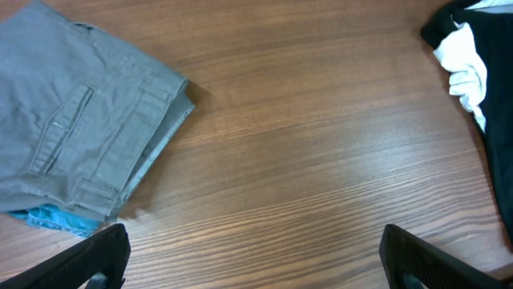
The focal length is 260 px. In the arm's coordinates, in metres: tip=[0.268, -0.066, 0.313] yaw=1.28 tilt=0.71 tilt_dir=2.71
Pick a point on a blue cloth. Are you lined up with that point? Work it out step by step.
Blue cloth: pixel (51, 217)
Where the gripper would land if it went straight down: (231, 215)
Error right in the picture ≈ -0.232 m
Error up in the picture ≈ -0.005 m
Picture right, in the arm's axes = (cos(yaw), sin(yaw)) = (cos(1.28), sin(1.28)) = (0.287, 0.958)
Picture up, in the arm's axes = (-sin(yaw), cos(yaw)) = (-0.958, 0.287)
Move = error right × picture right + error up × picture up = -0.232 × (0.287, 0.958) + (-0.005) × (-0.958, 0.287) = (-0.062, -0.224) m
Goal = tip + move = (0.268, -0.066) + (-0.062, -0.224) = (0.206, -0.290) m
Distance to move = √((-0.062)² + (-0.224)²) = 0.232 m
Lined up (within 0.02 m)? 0.232 ≥ 0.02, so no
